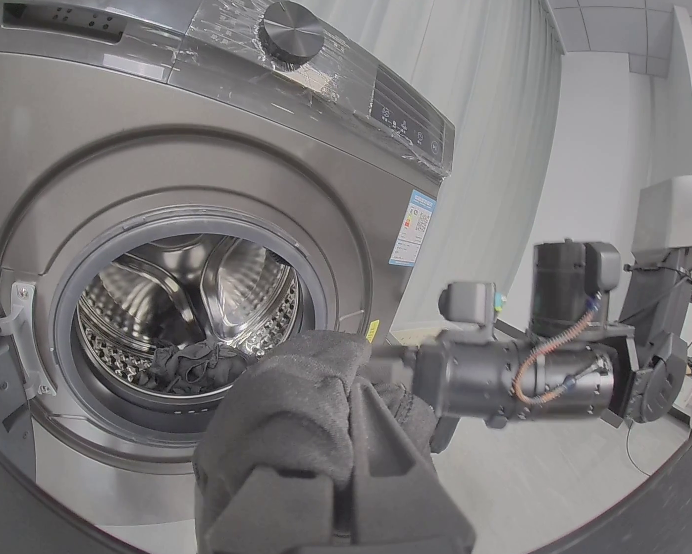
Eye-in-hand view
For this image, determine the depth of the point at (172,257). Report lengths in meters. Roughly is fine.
That's 0.45 m.
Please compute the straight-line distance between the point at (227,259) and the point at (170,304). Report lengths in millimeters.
About 164 mm apart.
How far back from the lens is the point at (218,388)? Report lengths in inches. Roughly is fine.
Roughly 15 in from the viewpoint.
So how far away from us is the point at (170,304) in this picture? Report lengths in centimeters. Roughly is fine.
Close to 50 cm.
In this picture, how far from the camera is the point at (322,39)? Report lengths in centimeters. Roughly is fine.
Maybe 17 cm.
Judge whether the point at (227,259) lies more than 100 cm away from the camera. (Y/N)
N.
